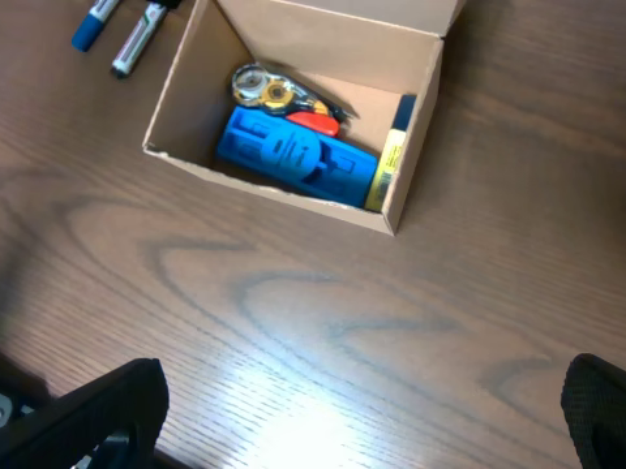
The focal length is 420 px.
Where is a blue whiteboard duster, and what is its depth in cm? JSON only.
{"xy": [266, 143], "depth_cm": 37.6}
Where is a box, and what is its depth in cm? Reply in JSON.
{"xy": [356, 46], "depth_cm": 34.0}
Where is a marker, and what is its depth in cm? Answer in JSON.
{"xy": [145, 34], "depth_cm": 43.1}
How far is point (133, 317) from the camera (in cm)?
40.0
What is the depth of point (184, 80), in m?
0.330
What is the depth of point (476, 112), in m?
0.386
